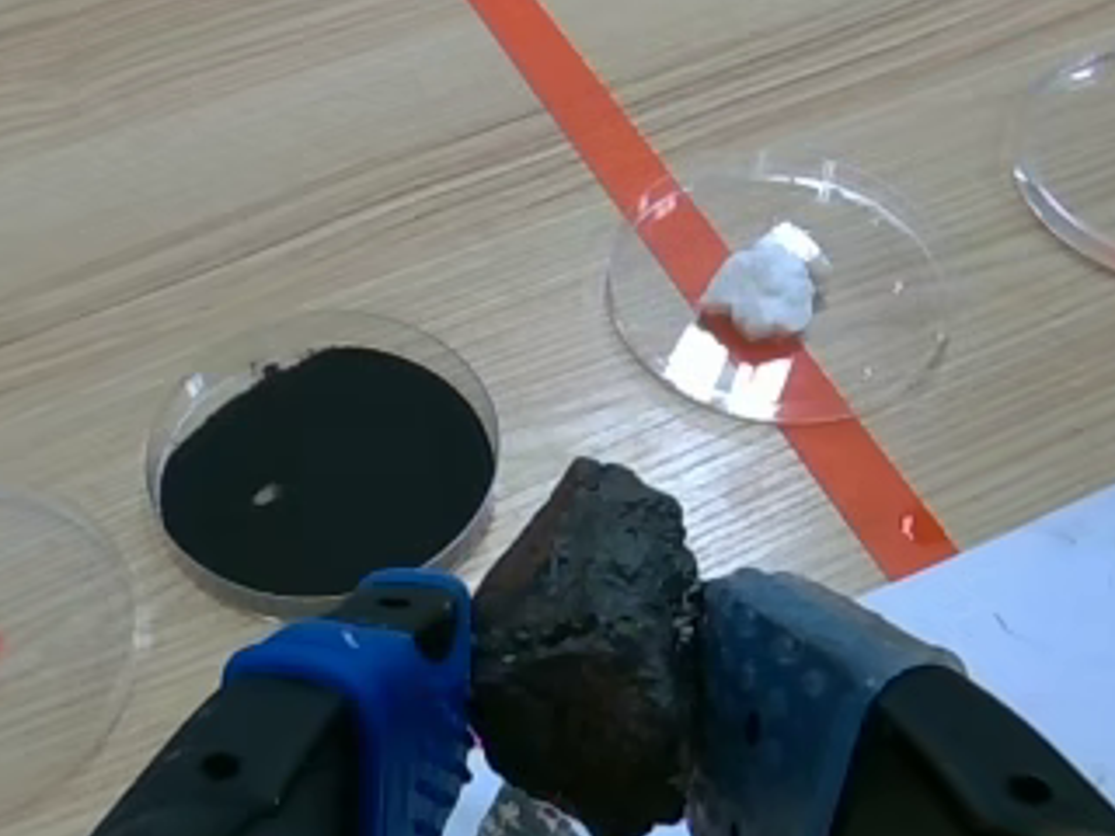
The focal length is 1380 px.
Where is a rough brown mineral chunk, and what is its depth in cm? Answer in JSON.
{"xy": [590, 611], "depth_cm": 14.0}
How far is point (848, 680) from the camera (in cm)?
11.5
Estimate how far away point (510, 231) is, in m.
0.39
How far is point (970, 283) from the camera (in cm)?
37.0
